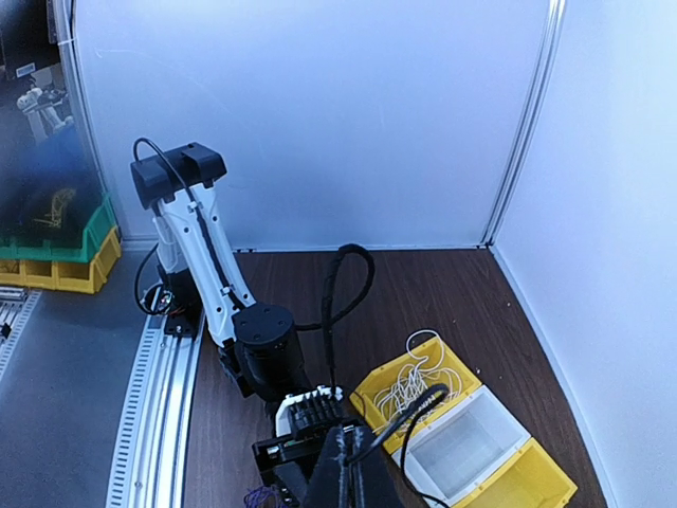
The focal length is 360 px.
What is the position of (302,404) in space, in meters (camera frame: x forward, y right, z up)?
(0.238, -0.030, -0.108)

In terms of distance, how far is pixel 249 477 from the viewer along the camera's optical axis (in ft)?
1.502

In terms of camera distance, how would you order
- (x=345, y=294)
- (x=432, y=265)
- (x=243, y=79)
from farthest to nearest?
(x=432, y=265)
(x=345, y=294)
(x=243, y=79)

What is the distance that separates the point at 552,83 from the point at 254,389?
2.669 ft

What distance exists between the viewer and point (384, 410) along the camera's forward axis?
544mm

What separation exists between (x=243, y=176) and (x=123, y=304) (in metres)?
0.394

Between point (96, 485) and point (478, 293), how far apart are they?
85.8 centimetres

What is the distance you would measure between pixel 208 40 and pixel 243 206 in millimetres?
391

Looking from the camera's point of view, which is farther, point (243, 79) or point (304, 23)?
point (243, 79)

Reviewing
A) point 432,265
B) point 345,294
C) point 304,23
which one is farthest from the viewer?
point 432,265

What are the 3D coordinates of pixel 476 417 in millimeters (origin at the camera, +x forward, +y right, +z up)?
(544, 228, -285)

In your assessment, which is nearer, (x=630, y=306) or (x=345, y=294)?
(x=630, y=306)

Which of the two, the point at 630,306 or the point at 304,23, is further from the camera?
the point at 304,23

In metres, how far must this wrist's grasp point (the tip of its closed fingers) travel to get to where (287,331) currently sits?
0.224

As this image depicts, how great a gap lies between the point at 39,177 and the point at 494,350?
3.400 ft

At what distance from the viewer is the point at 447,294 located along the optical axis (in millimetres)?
783

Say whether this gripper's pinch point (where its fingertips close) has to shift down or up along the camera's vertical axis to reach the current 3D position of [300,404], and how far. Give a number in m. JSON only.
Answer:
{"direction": "down", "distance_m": 0.054}

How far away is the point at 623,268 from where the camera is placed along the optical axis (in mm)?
496

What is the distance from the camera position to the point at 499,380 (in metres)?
0.618

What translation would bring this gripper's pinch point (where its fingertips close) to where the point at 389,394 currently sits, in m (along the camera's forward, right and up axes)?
(0.464, 0.074, -0.179)

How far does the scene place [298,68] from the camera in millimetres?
632

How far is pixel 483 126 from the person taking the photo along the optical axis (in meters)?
0.754

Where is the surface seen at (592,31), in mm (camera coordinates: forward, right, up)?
(489, 484, 428)

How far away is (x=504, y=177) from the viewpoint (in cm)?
85.1

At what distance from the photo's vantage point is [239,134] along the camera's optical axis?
708 millimetres

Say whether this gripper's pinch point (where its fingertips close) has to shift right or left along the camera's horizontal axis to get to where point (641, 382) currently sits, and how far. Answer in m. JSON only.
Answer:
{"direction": "right", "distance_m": 0.496}

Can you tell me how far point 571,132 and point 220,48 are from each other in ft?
2.362
